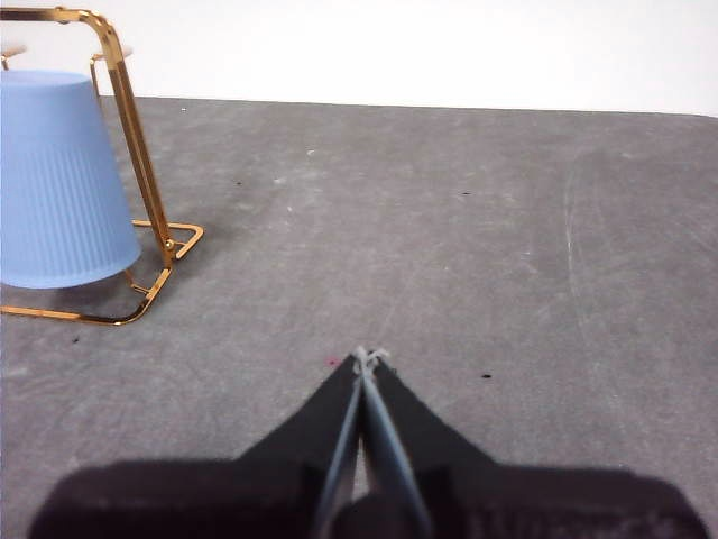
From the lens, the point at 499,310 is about thirty-four centimetres away.
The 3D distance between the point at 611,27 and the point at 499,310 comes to fifty-one centimetres.
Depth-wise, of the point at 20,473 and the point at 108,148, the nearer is the point at 20,473.
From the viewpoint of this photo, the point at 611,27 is sixty-five centimetres away.
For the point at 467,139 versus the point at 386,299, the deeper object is the point at 467,139.
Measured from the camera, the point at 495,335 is thirty-two centimetres away.
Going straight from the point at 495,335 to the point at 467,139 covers thirty-five centimetres.
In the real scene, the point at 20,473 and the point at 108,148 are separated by seventeen centimetres, point to point.
